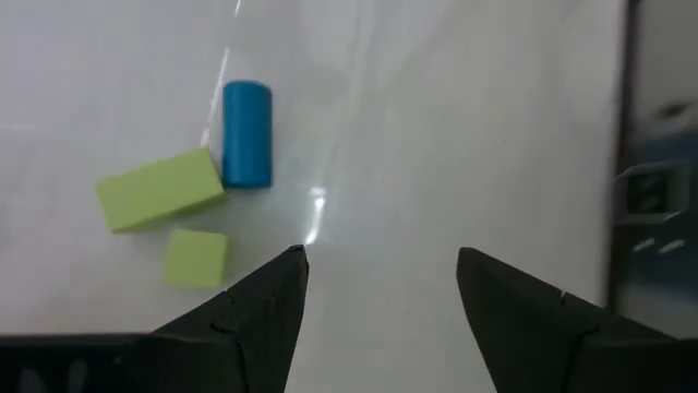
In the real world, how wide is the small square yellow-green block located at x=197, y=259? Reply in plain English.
For the small square yellow-green block located at x=197, y=259, the width is 1.2 inches.
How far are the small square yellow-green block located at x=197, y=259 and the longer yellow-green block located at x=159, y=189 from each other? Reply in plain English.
The distance from the small square yellow-green block located at x=197, y=259 to the longer yellow-green block located at x=159, y=189 is 1.7 inches.
